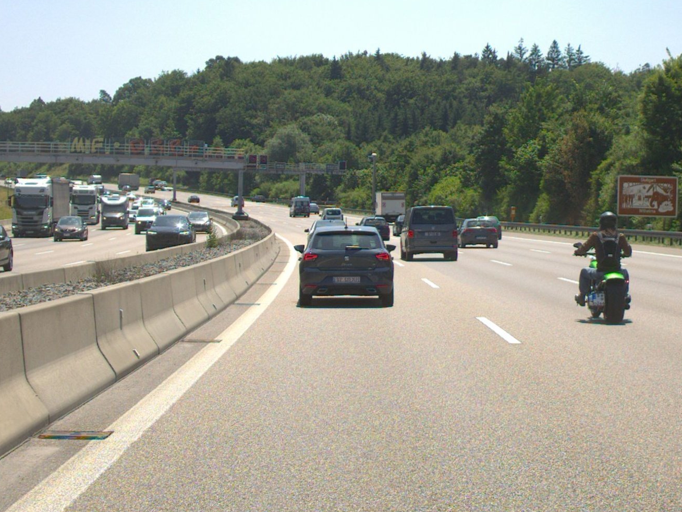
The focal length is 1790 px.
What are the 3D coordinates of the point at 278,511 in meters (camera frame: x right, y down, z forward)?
(-0.32, 1.33, 9.36)

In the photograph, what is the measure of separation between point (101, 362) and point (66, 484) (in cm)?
532

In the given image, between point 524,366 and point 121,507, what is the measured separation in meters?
9.33

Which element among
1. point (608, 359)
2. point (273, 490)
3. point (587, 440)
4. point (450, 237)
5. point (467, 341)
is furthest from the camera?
point (450, 237)

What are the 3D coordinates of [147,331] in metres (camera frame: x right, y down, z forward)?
(-2.05, 0.79, 19.00)

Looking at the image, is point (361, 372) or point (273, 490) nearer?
point (273, 490)

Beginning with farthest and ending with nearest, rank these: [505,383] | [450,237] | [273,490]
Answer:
[450,237] → [505,383] → [273,490]

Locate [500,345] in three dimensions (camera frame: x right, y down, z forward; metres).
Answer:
(1.91, 1.07, 21.41)

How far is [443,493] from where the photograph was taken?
32.6ft

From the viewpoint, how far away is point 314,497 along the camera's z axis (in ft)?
32.2

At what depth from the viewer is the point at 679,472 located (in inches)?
424

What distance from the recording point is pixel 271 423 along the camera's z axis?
13.4m

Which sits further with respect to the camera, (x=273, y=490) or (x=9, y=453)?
(x=9, y=453)

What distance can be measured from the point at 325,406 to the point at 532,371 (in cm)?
377

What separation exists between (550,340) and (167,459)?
1169cm

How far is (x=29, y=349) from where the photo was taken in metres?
12.9

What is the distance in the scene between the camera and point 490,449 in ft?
38.8

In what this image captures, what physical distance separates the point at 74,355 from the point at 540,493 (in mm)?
5678

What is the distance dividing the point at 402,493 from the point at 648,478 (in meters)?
1.60

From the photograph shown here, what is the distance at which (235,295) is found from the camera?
100 feet

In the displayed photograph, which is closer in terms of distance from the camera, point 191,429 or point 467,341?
point 191,429

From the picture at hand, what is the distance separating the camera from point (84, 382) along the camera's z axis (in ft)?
47.8

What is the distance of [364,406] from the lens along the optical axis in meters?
14.6
